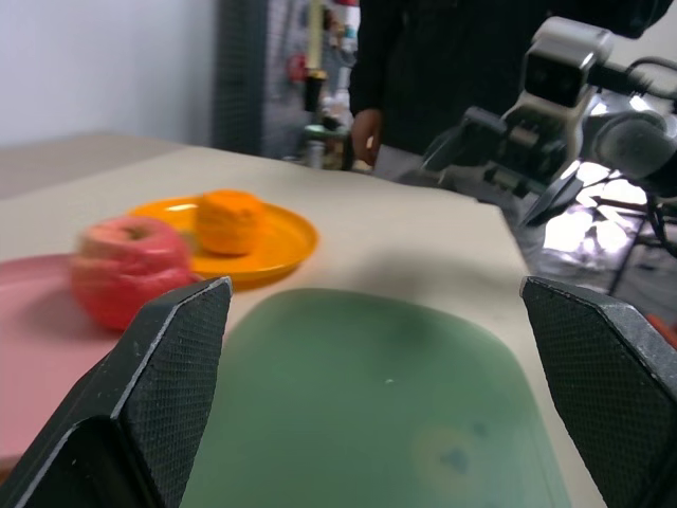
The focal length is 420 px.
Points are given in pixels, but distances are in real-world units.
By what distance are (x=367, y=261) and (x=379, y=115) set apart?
1.812ft

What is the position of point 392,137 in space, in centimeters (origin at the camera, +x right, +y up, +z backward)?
(11.5, 25.2, -88.7)

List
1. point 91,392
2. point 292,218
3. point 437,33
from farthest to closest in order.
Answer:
1. point 437,33
2. point 292,218
3. point 91,392

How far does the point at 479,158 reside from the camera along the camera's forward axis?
343mm

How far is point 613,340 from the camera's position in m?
0.069

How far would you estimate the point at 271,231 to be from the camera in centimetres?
46.9

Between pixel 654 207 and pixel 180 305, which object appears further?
pixel 654 207

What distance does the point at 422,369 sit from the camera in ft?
0.945

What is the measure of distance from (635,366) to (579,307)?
0.053ft

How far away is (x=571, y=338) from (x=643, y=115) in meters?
0.346

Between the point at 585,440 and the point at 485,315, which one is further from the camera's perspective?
the point at 485,315

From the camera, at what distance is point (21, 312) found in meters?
0.274

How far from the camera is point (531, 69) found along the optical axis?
0.287 m

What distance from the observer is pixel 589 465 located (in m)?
0.074

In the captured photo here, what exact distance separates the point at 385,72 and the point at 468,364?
29.48 inches

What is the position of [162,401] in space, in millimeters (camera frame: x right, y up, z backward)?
(-28, -23, -65)

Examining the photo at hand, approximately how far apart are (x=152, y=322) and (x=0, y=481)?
7.12 inches

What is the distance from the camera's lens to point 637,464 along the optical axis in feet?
0.207

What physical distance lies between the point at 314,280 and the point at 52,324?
0.204 metres

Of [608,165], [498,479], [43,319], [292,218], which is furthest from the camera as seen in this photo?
[292,218]

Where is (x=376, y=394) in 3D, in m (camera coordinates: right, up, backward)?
(0.023, -0.087, -0.260)

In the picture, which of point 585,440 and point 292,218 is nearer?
point 585,440

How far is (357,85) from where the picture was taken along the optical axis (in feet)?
2.937
